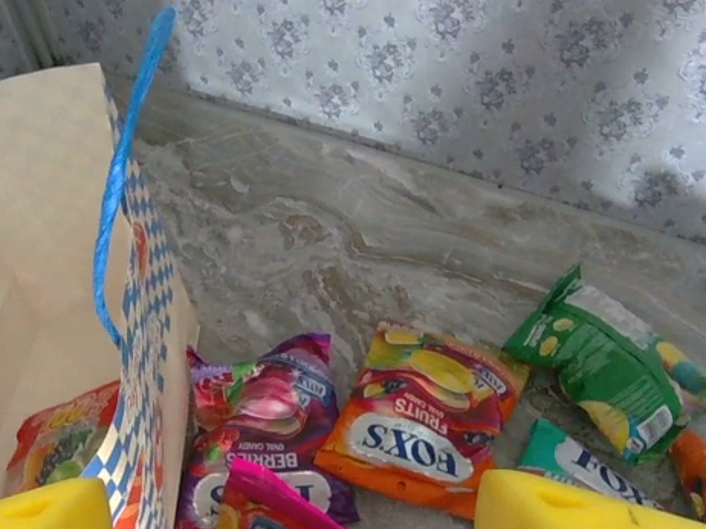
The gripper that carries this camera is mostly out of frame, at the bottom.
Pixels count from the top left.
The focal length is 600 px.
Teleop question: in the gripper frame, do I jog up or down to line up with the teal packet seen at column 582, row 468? Down
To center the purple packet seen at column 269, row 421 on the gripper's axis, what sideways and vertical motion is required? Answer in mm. 13 millimetres left; 215 millimetres down
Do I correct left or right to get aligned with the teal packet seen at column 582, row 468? Right
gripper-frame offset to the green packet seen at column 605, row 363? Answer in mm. 244 millimetres right; 181 millimetres down; 313 millimetres forward
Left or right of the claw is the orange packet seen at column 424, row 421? Right
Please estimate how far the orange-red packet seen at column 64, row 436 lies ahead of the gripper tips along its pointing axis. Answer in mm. 244 millimetres
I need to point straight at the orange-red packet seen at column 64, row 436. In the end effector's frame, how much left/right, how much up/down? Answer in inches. 5.8 inches left; 7.6 inches down
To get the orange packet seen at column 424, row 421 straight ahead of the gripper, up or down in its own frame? Down
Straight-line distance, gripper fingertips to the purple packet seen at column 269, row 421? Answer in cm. 36.0 centimetres
